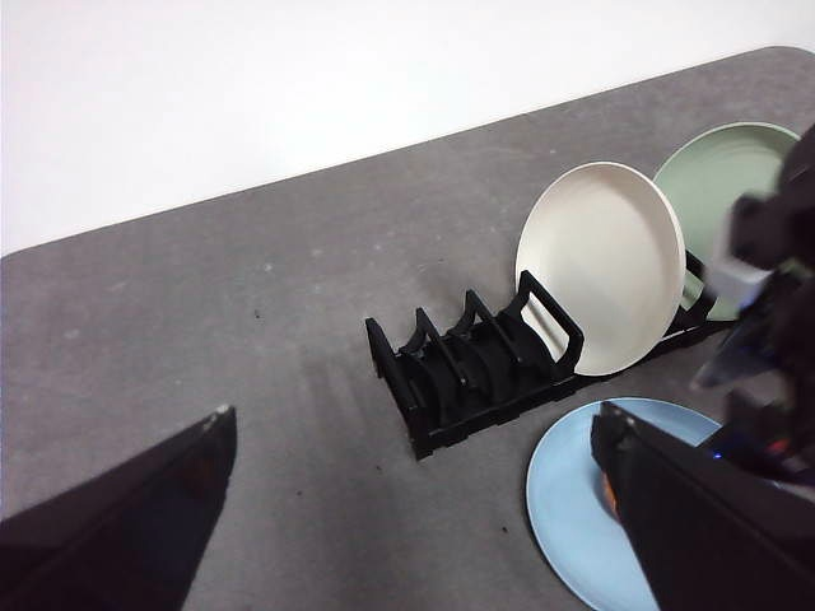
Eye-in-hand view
Input: Looking down the gripper's axis, how far ahead of the tips is the blue plate seen at (583,544)?
Output: 253 mm
Input: What is the lateral distance, with direction, from the gripper tips to the blue plate seen at (583,544)?
Output: 133 mm to the right
Input: In the eye-in-hand camera, how far vertically is the blue plate seen at (583,544) from the gripper's approach line?
Output: 268 mm down
